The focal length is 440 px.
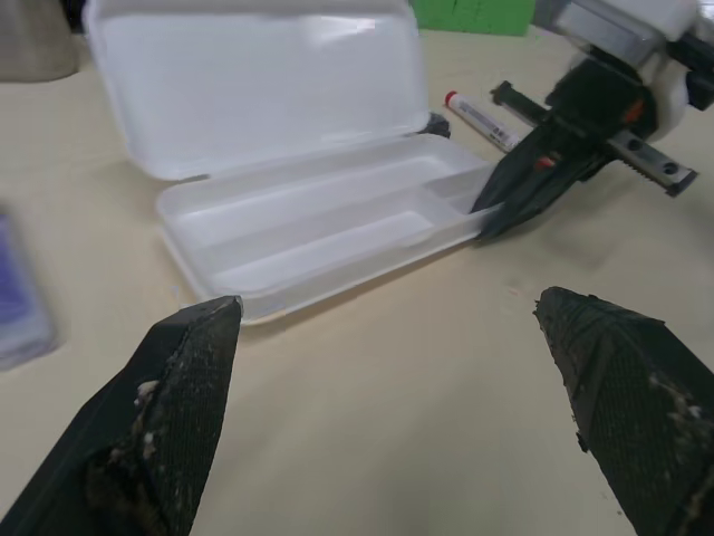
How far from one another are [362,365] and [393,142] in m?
0.180

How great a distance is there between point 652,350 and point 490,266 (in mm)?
168

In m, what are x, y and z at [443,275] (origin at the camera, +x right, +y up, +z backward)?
(0.044, -0.003, -0.224)

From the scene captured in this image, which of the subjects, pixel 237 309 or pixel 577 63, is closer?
pixel 237 309

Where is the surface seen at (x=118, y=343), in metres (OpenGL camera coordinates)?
(-0.095, -0.030, -0.176)

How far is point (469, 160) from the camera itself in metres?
0.314

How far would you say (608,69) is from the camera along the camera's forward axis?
0.720ft

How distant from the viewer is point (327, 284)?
20.1 cm

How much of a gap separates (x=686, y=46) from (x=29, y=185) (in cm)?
33.8

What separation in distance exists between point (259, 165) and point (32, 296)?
0.434 feet

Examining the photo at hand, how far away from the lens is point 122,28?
225 millimetres

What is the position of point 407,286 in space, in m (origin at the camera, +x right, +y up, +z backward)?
(0.025, -0.008, -0.215)

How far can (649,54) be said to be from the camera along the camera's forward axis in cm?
20.1

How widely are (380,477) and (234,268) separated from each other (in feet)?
0.383

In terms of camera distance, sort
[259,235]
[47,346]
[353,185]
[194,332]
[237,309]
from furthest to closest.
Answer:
[353,185]
[259,235]
[47,346]
[237,309]
[194,332]

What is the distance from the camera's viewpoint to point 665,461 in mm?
62

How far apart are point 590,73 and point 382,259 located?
0.145 metres

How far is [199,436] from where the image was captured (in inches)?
2.95

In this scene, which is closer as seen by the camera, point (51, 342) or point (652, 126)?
point (51, 342)

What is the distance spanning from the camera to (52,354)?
0.556ft

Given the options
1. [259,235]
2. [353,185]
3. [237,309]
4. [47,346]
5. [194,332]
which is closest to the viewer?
[194,332]

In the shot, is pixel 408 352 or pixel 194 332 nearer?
pixel 194 332

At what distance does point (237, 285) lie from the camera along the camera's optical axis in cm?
20.3
